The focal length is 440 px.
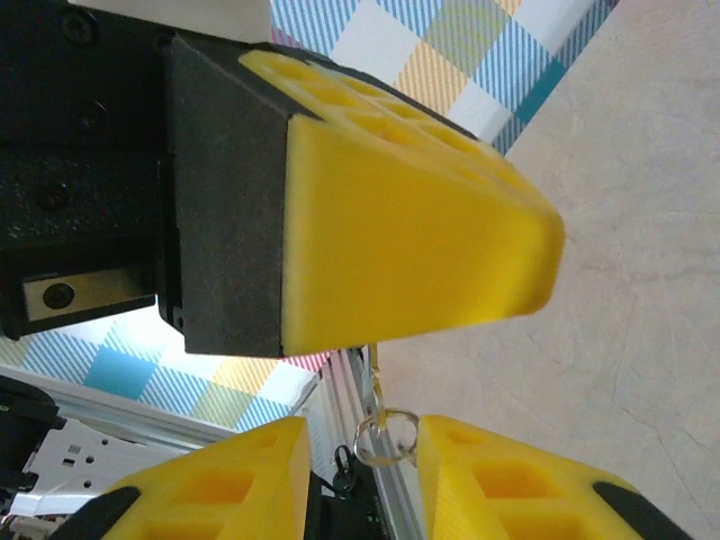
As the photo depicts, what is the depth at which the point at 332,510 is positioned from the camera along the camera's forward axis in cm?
46.7

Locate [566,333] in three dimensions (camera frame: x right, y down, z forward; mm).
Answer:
(187, 55, 388)

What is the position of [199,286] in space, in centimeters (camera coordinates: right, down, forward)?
(-2.9, 0.3, 8.3)

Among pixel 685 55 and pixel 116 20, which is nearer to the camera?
pixel 116 20

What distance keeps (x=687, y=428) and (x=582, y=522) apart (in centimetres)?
30.1

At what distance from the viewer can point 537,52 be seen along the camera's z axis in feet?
1.949

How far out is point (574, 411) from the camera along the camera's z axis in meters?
0.351

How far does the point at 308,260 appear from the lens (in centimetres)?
6.0

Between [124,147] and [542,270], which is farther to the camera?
[124,147]

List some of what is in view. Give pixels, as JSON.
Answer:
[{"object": "small wire ring", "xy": [386, 437]}, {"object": "key", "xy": [376, 371]}]

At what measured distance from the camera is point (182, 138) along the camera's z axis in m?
0.079

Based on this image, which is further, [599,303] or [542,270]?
[599,303]

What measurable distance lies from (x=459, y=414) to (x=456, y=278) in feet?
1.417

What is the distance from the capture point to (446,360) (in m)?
0.509

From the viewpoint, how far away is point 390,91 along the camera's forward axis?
10.0cm

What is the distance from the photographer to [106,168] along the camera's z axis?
0.088m

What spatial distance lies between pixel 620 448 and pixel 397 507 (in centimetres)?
24.8

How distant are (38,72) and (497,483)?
10.4cm
